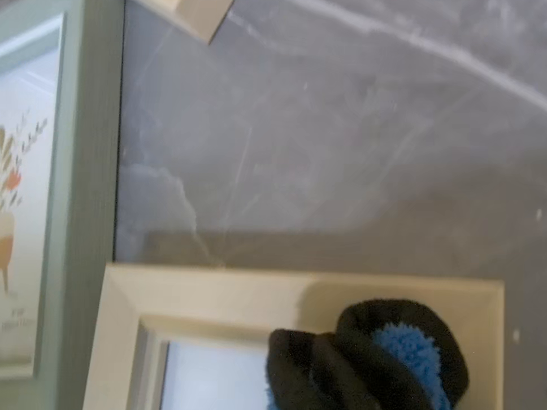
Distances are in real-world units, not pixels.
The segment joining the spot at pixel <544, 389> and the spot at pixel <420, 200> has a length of 6.5 cm.
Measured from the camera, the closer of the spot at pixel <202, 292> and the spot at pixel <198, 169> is the spot at pixel <202, 292>.
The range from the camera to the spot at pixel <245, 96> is 17.0 cm.
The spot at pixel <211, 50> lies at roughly 18.6 cm from the camera.
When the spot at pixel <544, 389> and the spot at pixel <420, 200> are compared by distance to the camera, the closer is the spot at pixel <544, 389>.
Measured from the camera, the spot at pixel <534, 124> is 11.0 cm away.
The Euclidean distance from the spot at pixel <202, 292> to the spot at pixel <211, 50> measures 10.5 cm.
